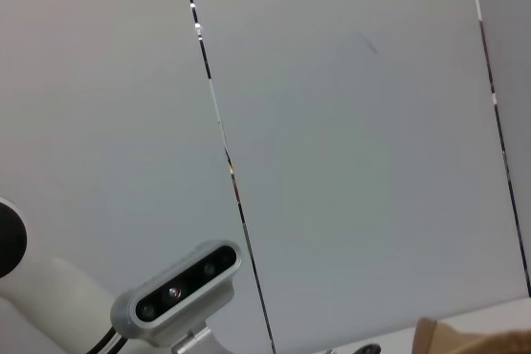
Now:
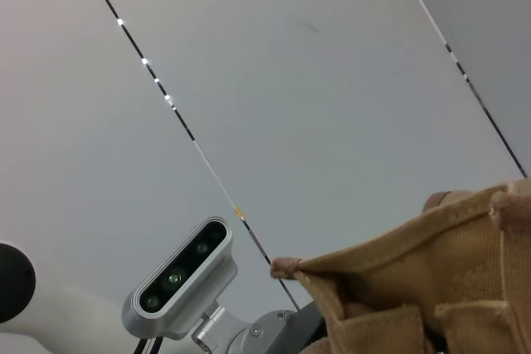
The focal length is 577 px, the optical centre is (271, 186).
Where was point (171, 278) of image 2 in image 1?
[171, 291]
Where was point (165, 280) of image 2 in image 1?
[166, 292]
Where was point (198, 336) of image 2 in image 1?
[178, 351]
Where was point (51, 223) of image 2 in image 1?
[52, 153]
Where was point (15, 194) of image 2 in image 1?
[26, 114]
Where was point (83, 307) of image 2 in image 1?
[71, 276]
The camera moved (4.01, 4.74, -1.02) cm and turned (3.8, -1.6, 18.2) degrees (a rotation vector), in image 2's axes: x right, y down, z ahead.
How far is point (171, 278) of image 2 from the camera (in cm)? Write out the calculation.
Same point in image 1: (171, 291)
Lens distortion: small
Without the rotation = (171, 291) rotated by (-3.8, 1.6, -18.2) degrees = (230, 354)
Shift in y = 354 - 278 = 76 px
Pixels from centre = 354 - 186 = 168 px
Depth = (focal length × move down - pixels from centre × move ahead) / shift = (577 × 4.74 - 168 × (-1.02)) / 76 = (2734.98 - (-171.36)) / 76 = 2906.34 / 76 = 38.2 cm
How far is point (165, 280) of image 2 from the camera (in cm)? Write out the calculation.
Same point in image 1: (166, 292)
Lens distortion: small
Without the rotation = (166, 292) rotated by (-3.8, 1.6, -18.2) degrees = (226, 356)
Shift in y = 356 - 280 = 76 px
Pixels from centre = 356 - 186 = 170 px
Depth = (focal length × move down - pixels from centre × move ahead) / shift = (577 × 4.74 - 170 × (-1.02)) / 76 = (2734.98 - (-173.4)) / 76 = 2908.38 / 76 = 38.3 cm
